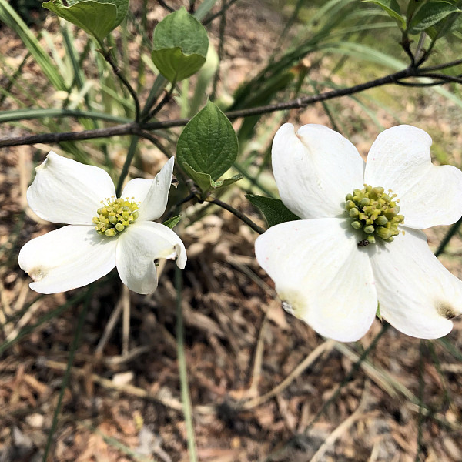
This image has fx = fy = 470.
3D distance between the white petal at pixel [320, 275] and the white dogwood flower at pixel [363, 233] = 2.6 centimetres.
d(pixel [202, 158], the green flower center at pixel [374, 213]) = 6.3 centimetres.
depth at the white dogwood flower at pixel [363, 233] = 16.6 centimetres.
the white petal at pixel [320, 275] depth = 15.3 centimetres.
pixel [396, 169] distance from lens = 17.7 centimetres.
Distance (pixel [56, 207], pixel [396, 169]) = 12.6 centimetres.
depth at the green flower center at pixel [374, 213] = 16.0 centimetres.
